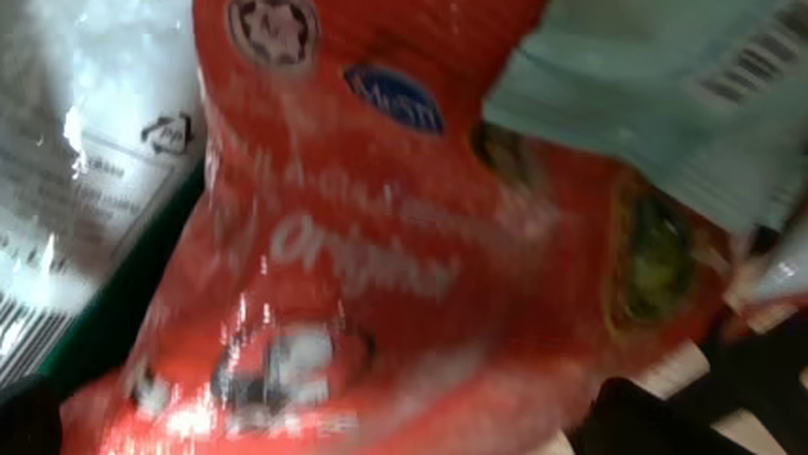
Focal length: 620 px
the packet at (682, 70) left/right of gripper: Right
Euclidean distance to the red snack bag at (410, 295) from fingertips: 3.1 centimetres
